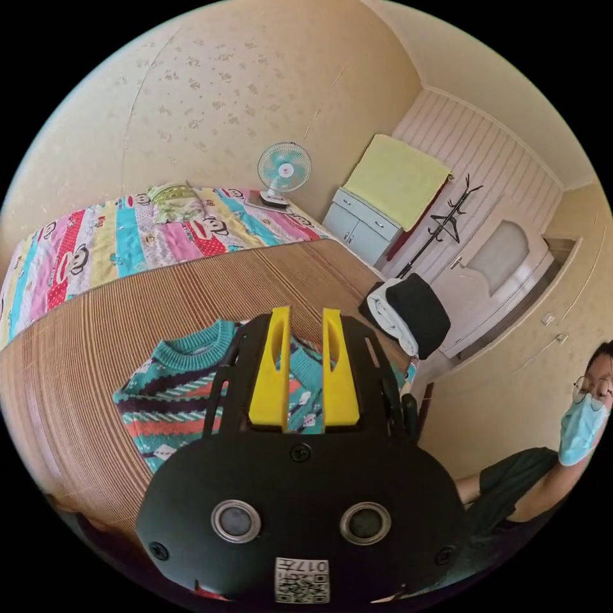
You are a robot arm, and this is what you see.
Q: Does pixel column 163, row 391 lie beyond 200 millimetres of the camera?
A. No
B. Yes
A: B
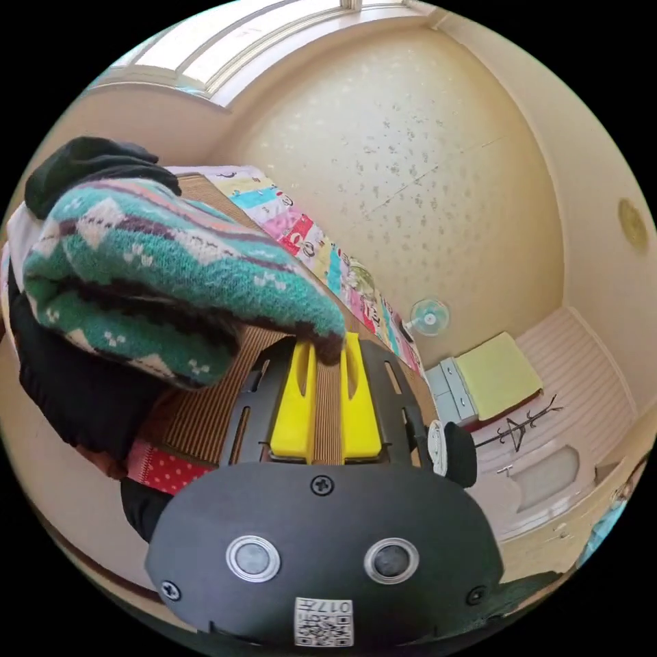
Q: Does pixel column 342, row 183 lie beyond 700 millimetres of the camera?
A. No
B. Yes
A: B
